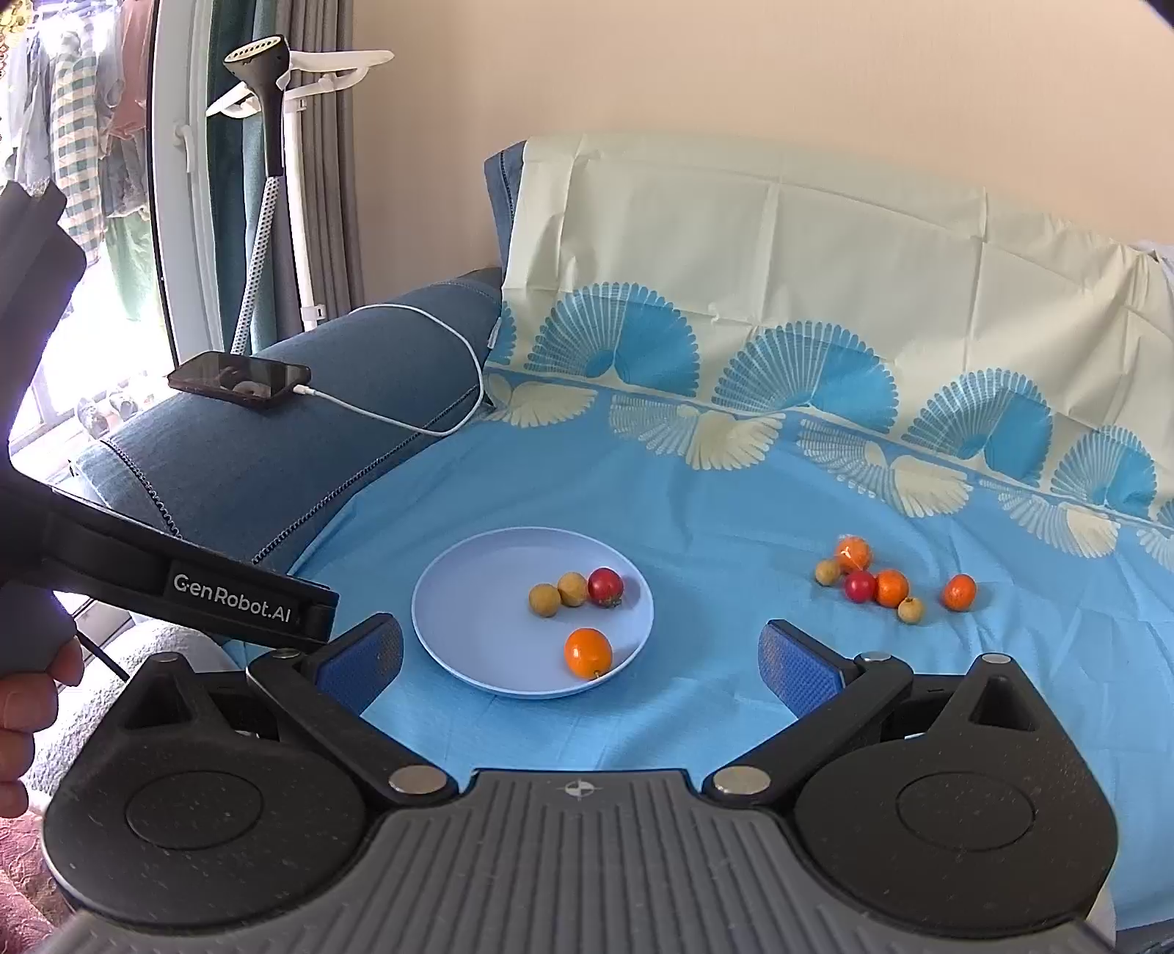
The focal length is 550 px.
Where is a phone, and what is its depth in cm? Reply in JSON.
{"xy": [254, 382], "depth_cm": 45.1}
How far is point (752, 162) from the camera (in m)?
0.643
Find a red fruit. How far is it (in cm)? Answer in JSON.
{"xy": [605, 588], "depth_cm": 45.4}
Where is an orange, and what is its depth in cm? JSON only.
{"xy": [890, 581], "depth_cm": 45.6}
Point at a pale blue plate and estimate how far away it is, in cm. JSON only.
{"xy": [475, 624], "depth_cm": 43.3}
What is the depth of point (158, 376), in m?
1.825
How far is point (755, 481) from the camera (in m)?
0.638
